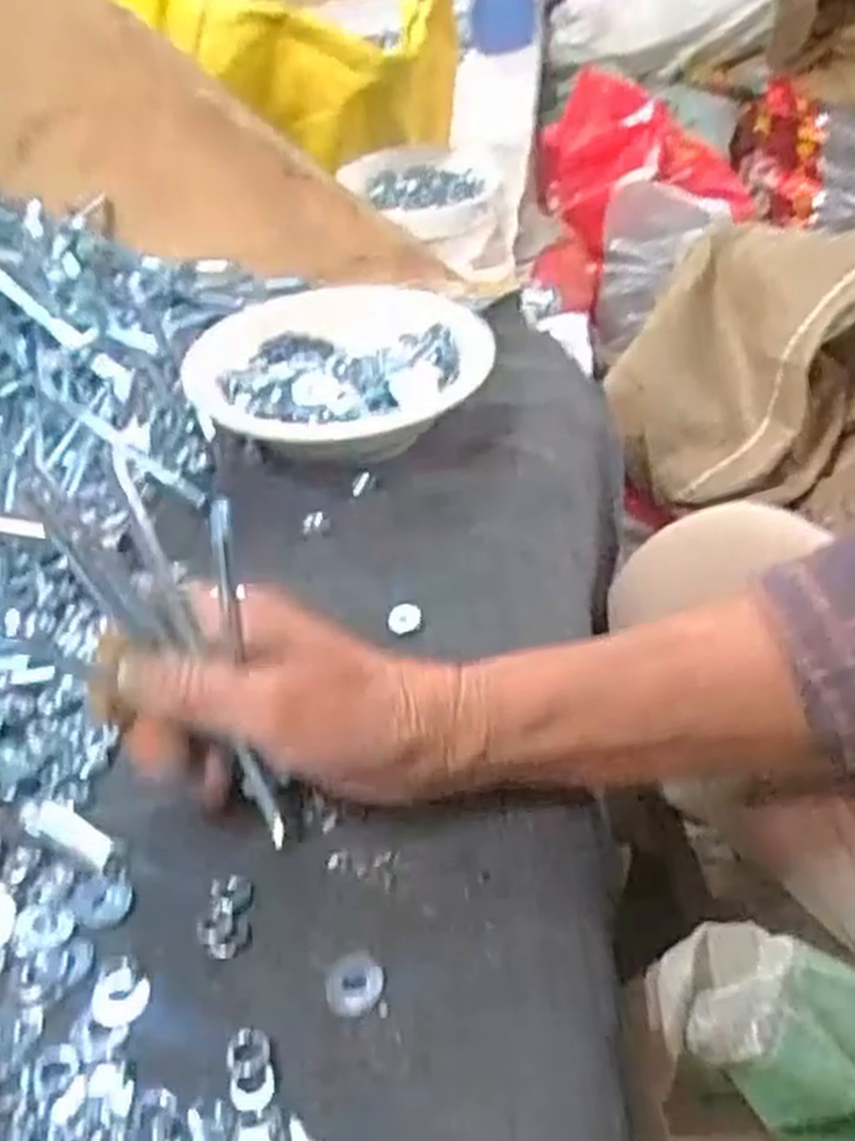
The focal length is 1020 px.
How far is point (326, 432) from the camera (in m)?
0.549
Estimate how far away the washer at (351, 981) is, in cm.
32.5
